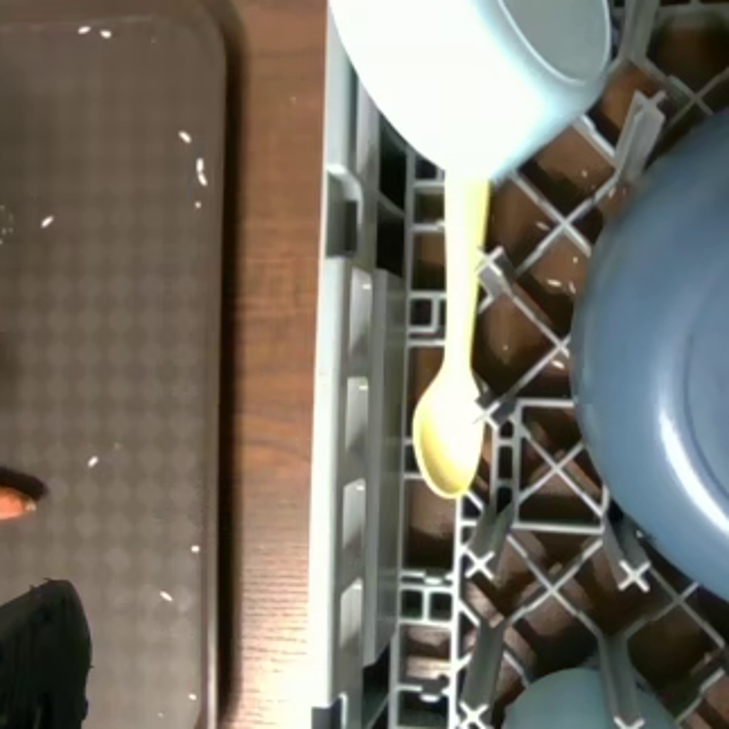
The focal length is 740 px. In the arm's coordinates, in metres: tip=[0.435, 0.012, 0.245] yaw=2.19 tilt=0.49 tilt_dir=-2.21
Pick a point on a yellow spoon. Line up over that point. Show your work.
Yellow spoon: pixel (448, 425)
Where the gripper would land: (519, 469)
Gap right in the image ≈ -0.030 m
Gap up in the image ≈ 0.019 m
Image right, in the arm's axes = (cos(yaw), sin(yaw)) = (cos(2.19), sin(2.19)) = (-0.580, 0.814)
Image up, in the arm's axes = (-sin(yaw), cos(yaw)) = (-0.814, -0.580)
Move = gap right · image right + gap up · image up = -0.030 · (-0.580, 0.814) + 0.019 · (-0.814, -0.580) = (0.002, -0.035) m
Goal = tip + move = (0.435, 0.012) + (0.002, -0.035) = (0.437, -0.023) m
Length of the move = √(0.002² + (-0.035)²) = 0.035 m
Lined up before moving (within 0.02 m)? 0.035 ≥ 0.02, so no
